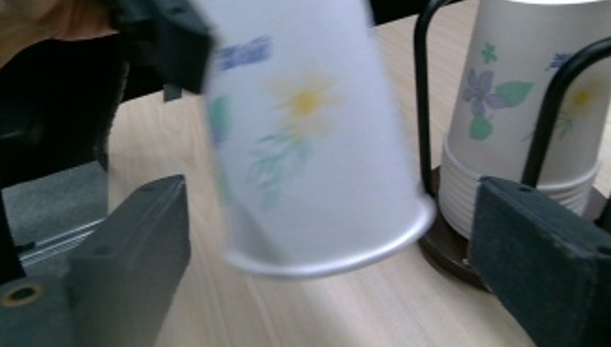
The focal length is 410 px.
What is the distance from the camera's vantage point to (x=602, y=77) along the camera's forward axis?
161 millimetres

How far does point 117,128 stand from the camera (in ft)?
1.332

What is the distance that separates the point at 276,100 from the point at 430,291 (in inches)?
5.82

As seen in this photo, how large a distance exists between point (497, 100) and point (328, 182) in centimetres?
9.6

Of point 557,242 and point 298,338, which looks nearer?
point 557,242

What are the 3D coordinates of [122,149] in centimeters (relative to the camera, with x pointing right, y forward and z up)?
(-17.0, 37.3, 2.3)

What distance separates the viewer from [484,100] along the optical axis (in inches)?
7.04

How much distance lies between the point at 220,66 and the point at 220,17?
0.013m

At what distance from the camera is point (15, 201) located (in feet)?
4.876

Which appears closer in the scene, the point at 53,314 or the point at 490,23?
the point at 53,314

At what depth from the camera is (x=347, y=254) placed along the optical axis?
0.408 ft

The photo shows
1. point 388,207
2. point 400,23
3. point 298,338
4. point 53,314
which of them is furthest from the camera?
point 400,23

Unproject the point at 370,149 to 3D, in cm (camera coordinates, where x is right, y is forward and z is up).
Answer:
(2.0, 12.5, 0.7)

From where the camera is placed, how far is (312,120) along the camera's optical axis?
0.119 metres

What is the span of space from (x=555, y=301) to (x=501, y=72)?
118 millimetres

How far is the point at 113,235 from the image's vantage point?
0.072 meters

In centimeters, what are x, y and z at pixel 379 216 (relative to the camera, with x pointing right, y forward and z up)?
(2.3, 12.7, -1.3)

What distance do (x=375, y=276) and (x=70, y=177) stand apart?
164.0 centimetres

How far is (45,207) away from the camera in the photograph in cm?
143.1

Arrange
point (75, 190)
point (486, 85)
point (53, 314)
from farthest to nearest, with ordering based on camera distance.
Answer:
1. point (75, 190)
2. point (486, 85)
3. point (53, 314)

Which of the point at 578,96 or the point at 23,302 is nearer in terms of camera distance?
the point at 23,302

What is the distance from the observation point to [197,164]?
33.6 cm
